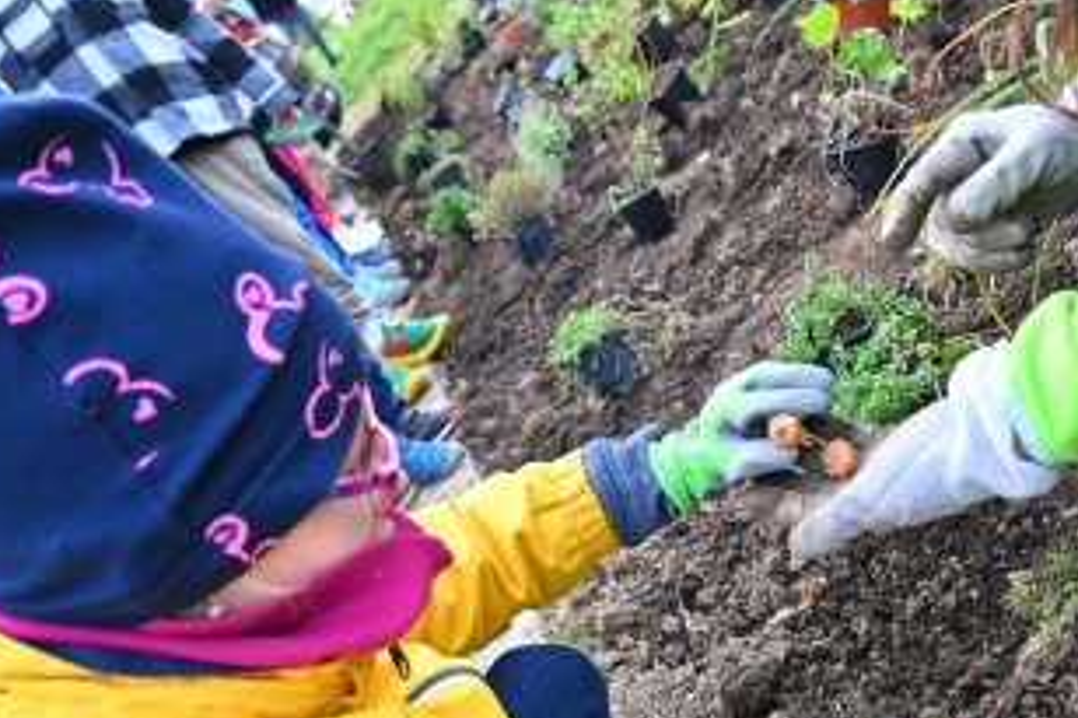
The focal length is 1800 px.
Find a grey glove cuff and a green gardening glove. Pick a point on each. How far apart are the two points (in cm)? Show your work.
Grey glove cuff: at (628, 485), depth ~ 93.3 cm
Green gardening glove: at (736, 432), depth ~ 92.1 cm
Offset in the image plane ~ 6.2 cm
Depth offset = 93.3 - 92.1 = 1.2 cm
Distance = sqrt(offset in the image plane**2 + depth offset**2) = sqrt(6.2**2 + 1.2**2) = 6.3 cm
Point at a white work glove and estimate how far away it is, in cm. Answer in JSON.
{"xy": [1020, 176], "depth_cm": 90.5}
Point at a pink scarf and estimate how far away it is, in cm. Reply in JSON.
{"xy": [285, 621], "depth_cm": 72.7}
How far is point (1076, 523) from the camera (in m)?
0.992
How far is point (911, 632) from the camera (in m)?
1.032
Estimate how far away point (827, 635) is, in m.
1.075
